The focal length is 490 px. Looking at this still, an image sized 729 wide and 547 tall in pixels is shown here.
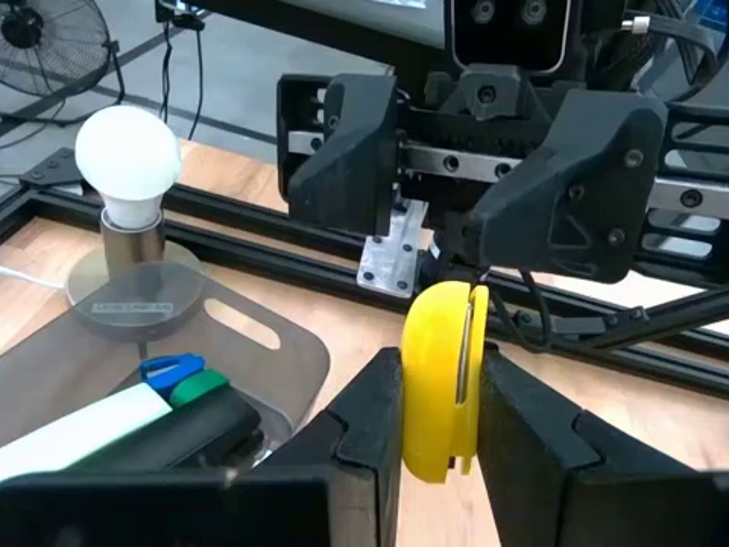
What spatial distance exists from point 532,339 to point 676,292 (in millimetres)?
247

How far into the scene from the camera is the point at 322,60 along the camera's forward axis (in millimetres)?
2837

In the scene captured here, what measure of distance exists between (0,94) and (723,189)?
102.19 inches

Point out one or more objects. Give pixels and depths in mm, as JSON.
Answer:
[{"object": "grey bin", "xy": [263, 357], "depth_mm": 308}]

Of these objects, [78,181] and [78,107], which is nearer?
[78,181]

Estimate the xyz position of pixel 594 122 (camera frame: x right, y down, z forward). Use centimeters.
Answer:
(6.6, -4.3, 13.8)

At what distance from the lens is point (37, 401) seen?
279mm

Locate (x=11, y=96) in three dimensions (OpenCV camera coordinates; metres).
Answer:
(-1.444, -0.725, 2.077)

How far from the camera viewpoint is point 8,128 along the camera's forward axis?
1.933 meters

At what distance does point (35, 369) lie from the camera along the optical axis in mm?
271

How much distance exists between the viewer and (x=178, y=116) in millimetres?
2142

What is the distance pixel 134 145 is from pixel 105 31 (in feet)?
6.648

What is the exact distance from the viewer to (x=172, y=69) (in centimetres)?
242.8

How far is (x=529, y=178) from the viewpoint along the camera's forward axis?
119 mm

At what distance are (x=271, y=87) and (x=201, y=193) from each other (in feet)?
7.243

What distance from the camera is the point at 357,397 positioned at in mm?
79

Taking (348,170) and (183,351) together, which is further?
(183,351)

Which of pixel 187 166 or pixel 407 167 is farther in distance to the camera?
pixel 187 166
